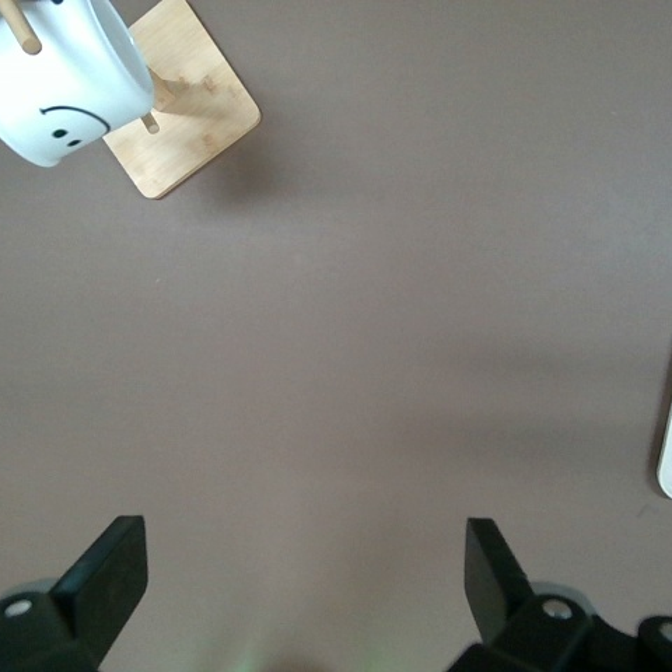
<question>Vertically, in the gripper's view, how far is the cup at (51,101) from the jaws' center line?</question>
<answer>Should be 19.2 cm up.</answer>
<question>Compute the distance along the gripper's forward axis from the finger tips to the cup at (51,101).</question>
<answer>About 17.6 cm along the axis.</answer>
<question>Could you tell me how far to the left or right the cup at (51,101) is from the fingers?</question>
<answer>Best guess: 16.4 cm left.</answer>
